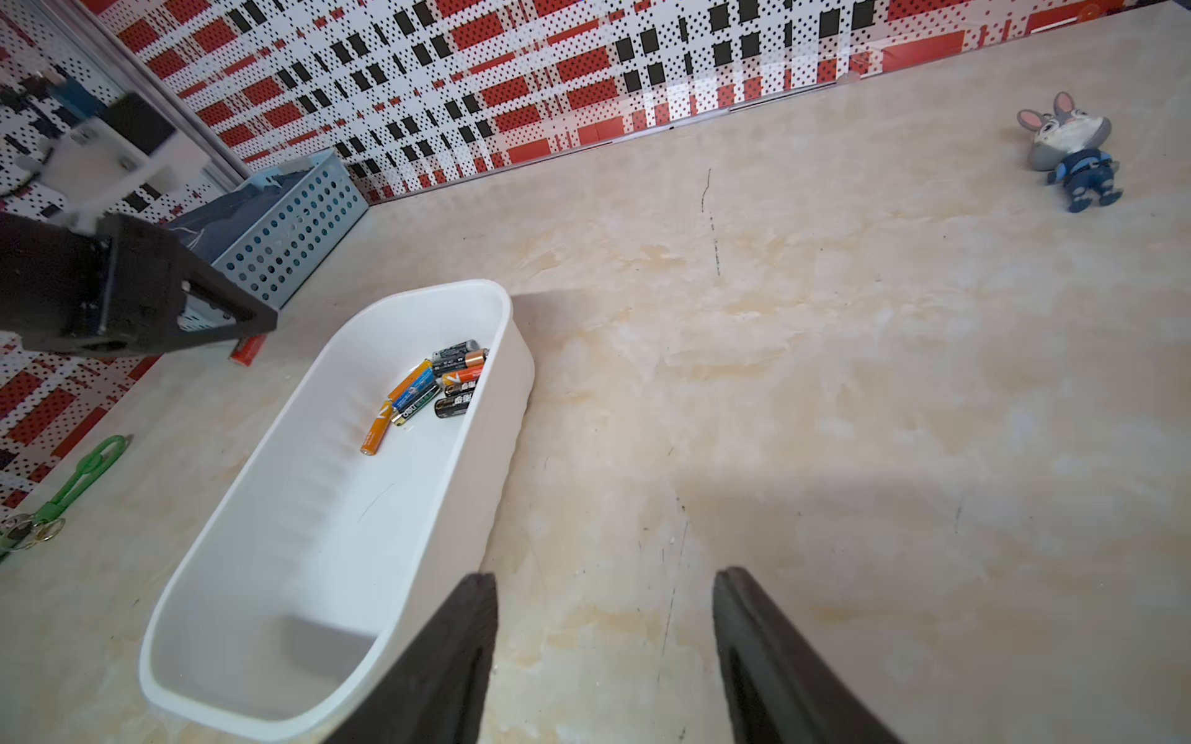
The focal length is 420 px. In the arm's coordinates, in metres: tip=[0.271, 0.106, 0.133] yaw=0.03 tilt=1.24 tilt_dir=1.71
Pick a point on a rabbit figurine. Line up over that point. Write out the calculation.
Rabbit figurine: pixel (1069, 137)
Where the gripper would land: (692, 693)
Offset right in the picture: about 0.278 m
Offset up in the picture: about 0.248 m
Picture right, in the arm's axes = (cos(yaw), sin(yaw)) = (cos(0.03), sin(0.03)) = (1.000, 0.030)
Picture up, in the arm's axes = (-sin(yaw), cos(yaw)) = (-0.030, 1.000)
Move = offset right * picture right + offset up * picture up = 0.278 * (1.000, 0.030) + 0.248 * (-0.030, 1.000) = (0.271, 0.256) m
New position = tip + move = (0.271, 0.106) + (0.271, 0.256) = (0.542, 0.362) m
Length of the move = sqrt(0.271^2 + 0.256^2) = 0.373 m
Lined up already (within 0.02 m)? 0.373 >= 0.02, so no
